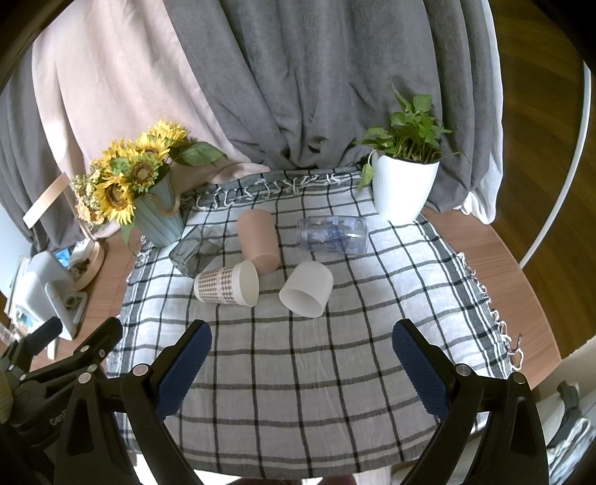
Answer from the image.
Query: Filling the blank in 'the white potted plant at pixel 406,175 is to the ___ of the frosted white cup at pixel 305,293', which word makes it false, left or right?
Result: left
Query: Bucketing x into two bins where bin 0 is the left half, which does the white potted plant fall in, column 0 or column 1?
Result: column 1
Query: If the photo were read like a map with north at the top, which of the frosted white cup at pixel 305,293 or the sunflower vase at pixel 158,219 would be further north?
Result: the sunflower vase
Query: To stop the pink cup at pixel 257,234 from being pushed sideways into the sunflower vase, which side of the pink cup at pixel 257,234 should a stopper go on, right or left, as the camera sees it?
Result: left
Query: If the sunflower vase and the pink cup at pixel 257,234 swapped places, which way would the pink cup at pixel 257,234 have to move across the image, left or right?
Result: left
